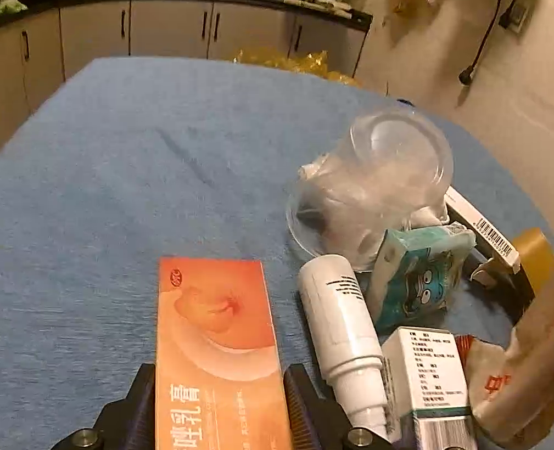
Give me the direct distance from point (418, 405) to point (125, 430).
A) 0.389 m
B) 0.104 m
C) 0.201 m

B) 0.104 m

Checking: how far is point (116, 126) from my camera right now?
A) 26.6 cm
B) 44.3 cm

A) 26.6 cm

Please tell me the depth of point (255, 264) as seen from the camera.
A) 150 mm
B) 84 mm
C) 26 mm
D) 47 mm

A) 150 mm

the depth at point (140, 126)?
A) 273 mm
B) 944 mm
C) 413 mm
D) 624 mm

A) 273 mm

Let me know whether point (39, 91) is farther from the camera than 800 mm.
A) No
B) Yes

B) Yes

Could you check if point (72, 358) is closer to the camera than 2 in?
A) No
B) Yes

A) No

